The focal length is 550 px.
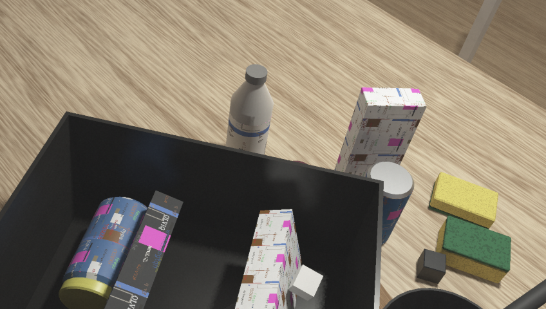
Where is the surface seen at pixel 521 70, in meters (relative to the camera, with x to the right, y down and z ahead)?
(1.069, -0.361, 2.355)

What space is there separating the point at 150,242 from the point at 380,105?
13.88 inches

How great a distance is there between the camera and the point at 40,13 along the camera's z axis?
108.5 cm

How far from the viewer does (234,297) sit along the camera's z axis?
2.362 feet

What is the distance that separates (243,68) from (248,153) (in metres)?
0.419

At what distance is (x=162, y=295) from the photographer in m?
0.708

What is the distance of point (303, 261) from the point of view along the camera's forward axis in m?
0.773

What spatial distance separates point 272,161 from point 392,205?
18.4 centimetres

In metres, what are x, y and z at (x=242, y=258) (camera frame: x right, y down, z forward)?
(-0.043, 0.145, 0.762)

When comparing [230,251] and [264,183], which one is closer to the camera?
[264,183]

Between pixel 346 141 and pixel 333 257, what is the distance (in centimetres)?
17.7

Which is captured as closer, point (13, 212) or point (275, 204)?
point (13, 212)

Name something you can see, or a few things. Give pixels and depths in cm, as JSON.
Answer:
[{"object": "bottle", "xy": [250, 112], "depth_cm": 77.4}, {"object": "block", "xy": [305, 282], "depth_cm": 61.0}, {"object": "sponge", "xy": [463, 201], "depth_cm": 85.9}, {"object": "jar", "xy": [101, 253], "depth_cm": 64.7}]

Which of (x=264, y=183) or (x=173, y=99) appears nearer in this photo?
(x=264, y=183)

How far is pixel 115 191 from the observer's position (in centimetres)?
76.7

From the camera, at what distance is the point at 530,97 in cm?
223.1

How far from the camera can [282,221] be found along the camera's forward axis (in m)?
0.671

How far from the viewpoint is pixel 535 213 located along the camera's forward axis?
902 millimetres
